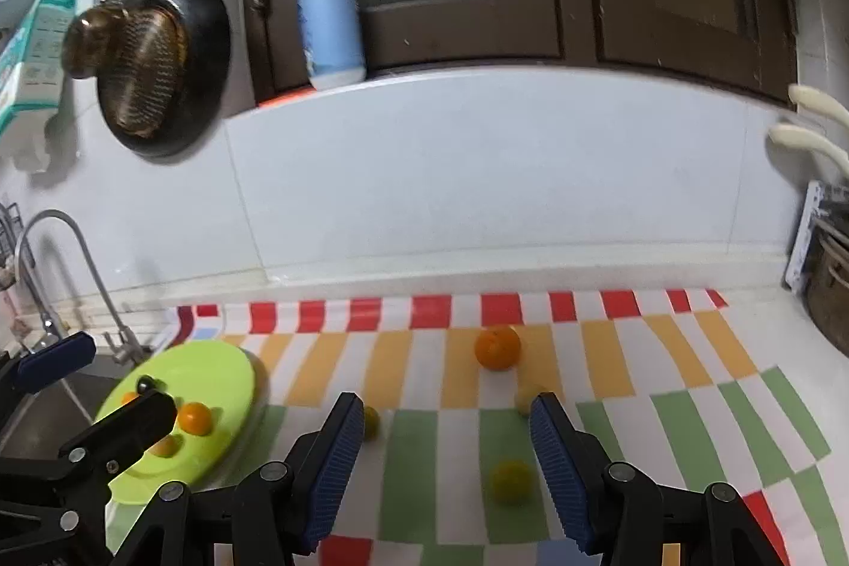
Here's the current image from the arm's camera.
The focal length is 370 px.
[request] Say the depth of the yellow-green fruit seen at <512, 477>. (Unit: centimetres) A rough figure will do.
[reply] Approximately 21 cm.
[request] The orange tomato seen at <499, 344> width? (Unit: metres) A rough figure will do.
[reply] Approximately 0.04 m.
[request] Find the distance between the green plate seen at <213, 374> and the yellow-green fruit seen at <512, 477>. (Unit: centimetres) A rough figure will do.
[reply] Approximately 31 cm.
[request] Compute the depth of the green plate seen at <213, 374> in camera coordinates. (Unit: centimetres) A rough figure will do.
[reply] Approximately 33 cm.
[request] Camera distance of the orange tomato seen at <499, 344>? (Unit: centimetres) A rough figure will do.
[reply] Approximately 31 cm.
